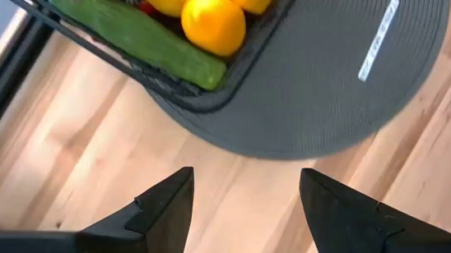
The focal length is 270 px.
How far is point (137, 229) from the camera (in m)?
0.060
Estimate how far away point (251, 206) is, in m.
0.293
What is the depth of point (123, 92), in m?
0.289
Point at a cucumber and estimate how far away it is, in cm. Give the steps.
Location: (123, 25)
Edges: (122, 48), (143, 12)
Span in the image = sqrt((143 - 122)**2 + (48 - 12)**2) = 42 px
Actual span ~ 3.6 cm
Distance from the camera = focal length * actual span / span in the image = 270 * 3.6 / 42 = 23.1 cm
